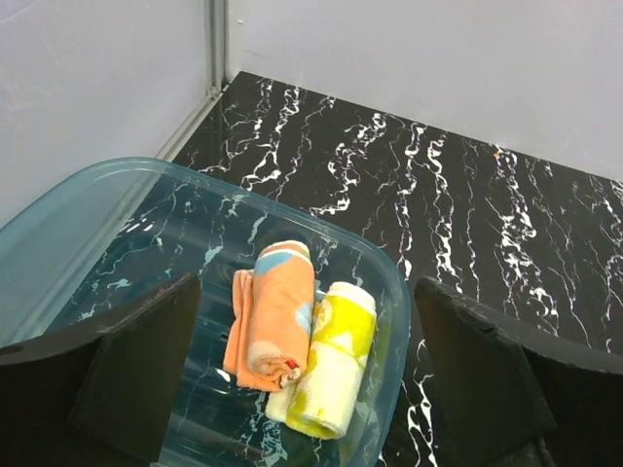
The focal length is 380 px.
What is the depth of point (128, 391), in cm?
9.2
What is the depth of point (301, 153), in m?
0.585
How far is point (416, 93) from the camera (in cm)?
66.0
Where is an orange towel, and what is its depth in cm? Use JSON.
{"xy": [267, 349], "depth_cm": 31.3}
